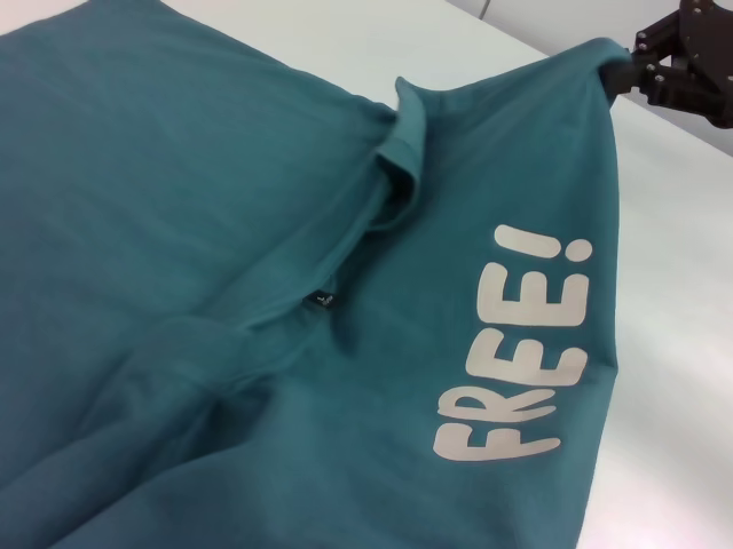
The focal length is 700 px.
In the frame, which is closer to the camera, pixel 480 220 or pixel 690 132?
pixel 480 220

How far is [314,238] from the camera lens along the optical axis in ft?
1.393

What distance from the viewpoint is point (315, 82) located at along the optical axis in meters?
0.568

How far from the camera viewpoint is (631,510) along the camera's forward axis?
0.360 metres

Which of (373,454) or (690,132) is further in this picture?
(690,132)

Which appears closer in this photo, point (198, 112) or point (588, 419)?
point (588, 419)

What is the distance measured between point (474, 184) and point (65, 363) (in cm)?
25.1

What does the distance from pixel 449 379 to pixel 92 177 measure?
0.234 meters

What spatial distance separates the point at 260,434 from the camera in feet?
1.017

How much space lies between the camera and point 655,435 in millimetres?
405

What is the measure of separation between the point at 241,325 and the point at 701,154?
0.566 m

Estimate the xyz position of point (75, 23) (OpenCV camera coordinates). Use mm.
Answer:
(-211, -191, 524)

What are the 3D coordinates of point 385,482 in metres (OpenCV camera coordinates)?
(0.012, 0.094, 0.324)

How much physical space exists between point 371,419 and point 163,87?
11.34 inches

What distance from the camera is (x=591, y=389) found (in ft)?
1.336

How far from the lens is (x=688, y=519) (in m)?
0.368

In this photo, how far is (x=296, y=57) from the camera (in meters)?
0.601

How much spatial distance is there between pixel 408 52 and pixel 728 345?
390mm

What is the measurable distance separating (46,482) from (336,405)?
13.3cm

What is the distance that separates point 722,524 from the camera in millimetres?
373

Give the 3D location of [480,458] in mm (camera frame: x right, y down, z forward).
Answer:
(61, 90, 351)

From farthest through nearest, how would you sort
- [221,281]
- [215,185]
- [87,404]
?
[215,185] → [221,281] → [87,404]

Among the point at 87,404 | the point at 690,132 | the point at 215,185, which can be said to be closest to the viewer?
the point at 87,404
